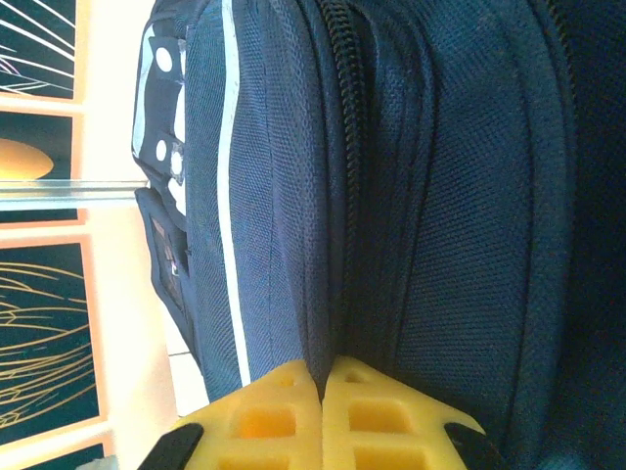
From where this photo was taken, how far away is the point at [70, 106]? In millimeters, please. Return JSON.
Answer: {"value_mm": 496}
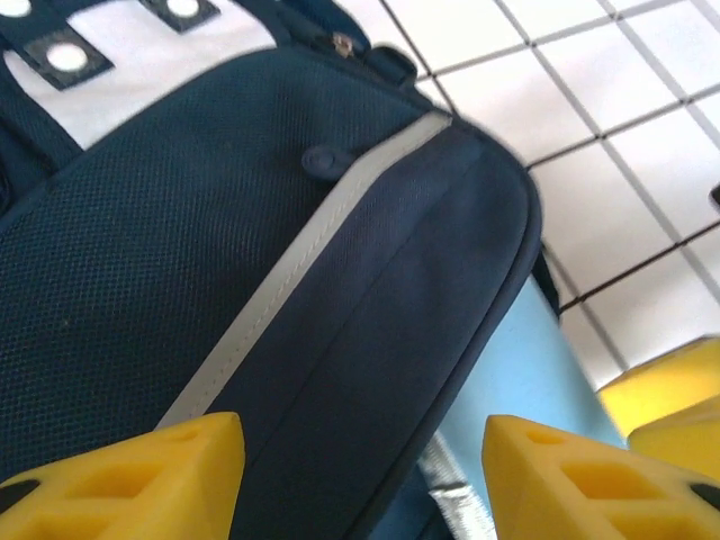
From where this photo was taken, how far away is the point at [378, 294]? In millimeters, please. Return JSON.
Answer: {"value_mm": 139}
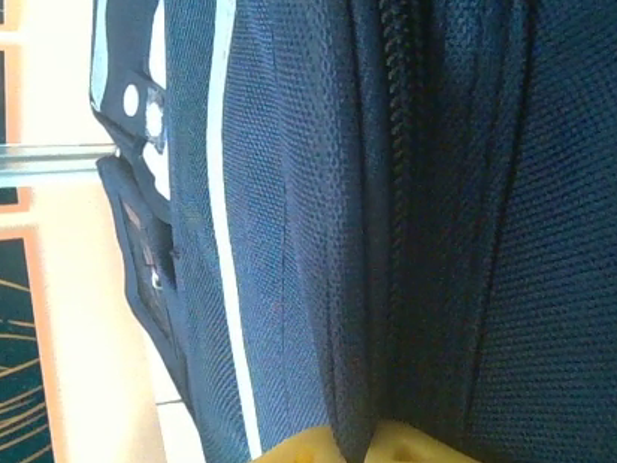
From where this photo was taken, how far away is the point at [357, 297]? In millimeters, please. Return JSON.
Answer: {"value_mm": 75}
